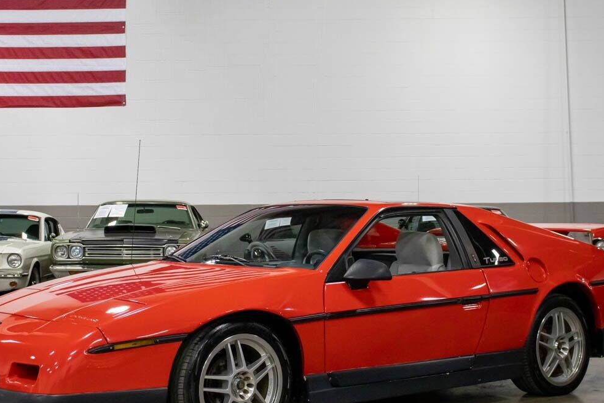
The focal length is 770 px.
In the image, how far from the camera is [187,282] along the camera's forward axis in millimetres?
3599

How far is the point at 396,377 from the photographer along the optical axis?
12.7 ft

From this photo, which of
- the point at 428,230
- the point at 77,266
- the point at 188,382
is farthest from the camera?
the point at 77,266

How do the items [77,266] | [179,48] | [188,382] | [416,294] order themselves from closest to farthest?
[188,382] < [416,294] < [77,266] < [179,48]

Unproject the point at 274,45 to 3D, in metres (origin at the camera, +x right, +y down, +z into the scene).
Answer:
(-0.53, -3.05, 15.21)

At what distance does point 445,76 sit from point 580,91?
2.71 meters

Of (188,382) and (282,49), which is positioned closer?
(188,382)

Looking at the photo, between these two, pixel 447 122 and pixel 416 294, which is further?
pixel 447 122

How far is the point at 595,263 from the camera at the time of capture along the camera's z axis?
487 cm

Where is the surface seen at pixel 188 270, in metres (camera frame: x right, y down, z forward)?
(-0.58, 0.35, 3.95)

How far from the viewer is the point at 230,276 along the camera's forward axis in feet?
12.1

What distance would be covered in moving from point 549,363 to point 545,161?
37.4 ft

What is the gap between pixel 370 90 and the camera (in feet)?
50.1

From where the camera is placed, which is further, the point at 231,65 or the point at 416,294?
the point at 231,65

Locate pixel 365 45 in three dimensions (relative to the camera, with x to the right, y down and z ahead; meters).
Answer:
(1.24, -3.06, 15.32)

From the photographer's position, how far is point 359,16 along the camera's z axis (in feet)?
50.4

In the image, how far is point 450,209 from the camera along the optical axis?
14.7ft

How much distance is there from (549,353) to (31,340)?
297cm

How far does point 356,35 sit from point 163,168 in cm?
459

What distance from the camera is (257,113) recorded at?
15101 millimetres

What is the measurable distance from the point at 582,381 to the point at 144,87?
11.4 m

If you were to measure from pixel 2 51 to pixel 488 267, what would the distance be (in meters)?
12.7

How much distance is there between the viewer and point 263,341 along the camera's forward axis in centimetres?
350
